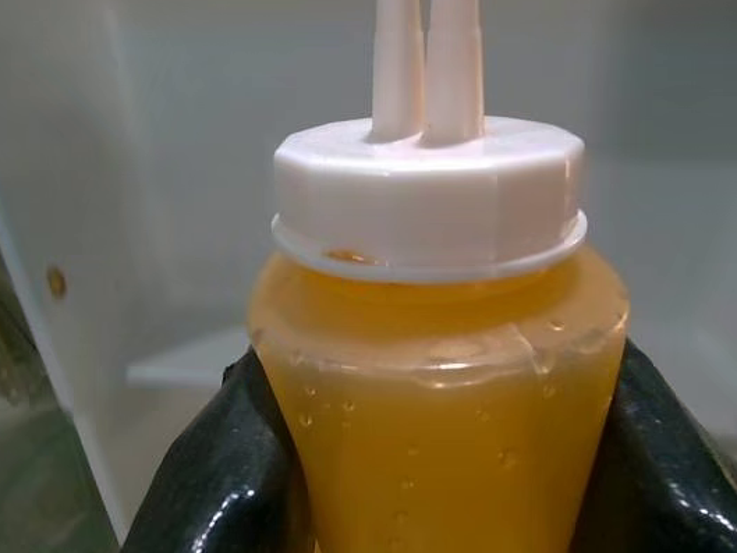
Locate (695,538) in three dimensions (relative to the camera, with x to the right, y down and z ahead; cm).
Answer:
(3.2, 2.6, 5.4)

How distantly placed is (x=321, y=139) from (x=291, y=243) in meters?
0.013

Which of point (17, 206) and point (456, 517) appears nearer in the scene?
point (456, 517)

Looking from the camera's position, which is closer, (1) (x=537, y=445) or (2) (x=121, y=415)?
(1) (x=537, y=445)

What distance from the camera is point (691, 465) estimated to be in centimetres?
5.6

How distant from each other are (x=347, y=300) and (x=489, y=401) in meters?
0.018

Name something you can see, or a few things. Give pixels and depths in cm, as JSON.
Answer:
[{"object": "orange sauce bottle", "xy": [435, 411], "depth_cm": 5.5}]

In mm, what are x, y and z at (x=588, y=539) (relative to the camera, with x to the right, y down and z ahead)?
(27, 32, 68)

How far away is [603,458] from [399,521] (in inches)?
0.98

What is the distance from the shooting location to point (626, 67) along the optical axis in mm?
212

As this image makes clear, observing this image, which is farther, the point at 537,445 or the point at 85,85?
the point at 85,85

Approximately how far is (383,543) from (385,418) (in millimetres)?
18

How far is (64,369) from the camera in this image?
26.8 cm

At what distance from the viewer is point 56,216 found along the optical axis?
0.841ft

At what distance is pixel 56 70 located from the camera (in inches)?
9.60

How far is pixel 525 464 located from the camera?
0.060 metres

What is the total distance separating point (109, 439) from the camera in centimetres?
29.8

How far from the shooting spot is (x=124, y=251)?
292 mm
